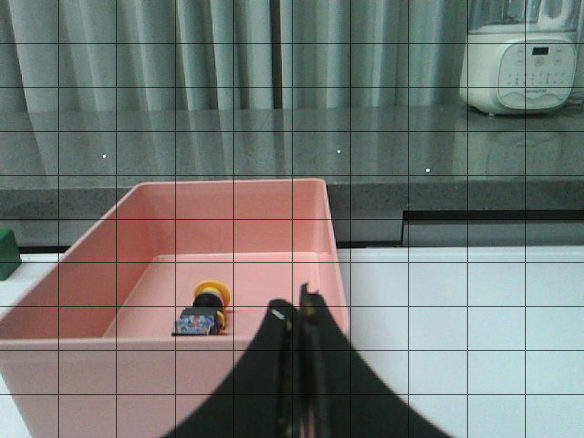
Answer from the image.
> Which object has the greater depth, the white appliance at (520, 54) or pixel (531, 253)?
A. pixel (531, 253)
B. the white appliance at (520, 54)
B
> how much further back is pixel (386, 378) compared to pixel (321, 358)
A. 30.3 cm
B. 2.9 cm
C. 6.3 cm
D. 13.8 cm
A
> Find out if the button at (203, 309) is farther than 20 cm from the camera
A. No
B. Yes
B
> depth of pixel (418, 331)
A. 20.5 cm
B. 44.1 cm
B
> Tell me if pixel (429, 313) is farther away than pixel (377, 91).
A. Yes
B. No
B
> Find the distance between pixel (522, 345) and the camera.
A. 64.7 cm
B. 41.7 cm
B
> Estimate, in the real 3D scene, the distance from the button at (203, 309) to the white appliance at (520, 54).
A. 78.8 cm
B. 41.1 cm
A
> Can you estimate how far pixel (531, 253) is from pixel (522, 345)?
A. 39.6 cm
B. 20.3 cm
B
